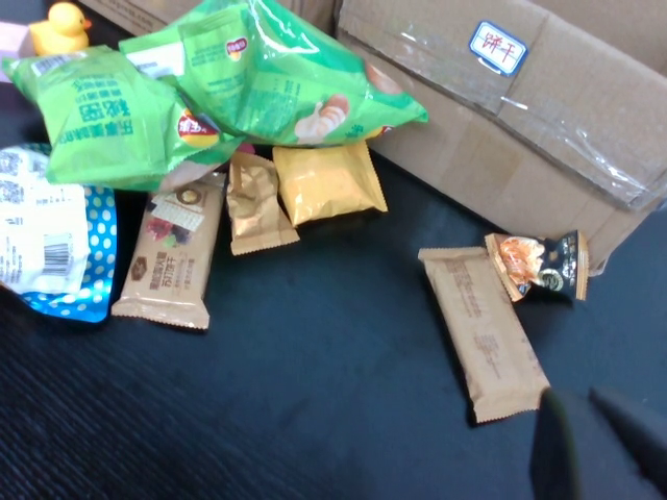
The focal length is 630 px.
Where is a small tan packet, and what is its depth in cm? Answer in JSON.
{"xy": [505, 379], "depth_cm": 44.2}
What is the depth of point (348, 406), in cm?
42.2
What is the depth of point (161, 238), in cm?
45.1
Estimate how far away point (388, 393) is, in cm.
43.3
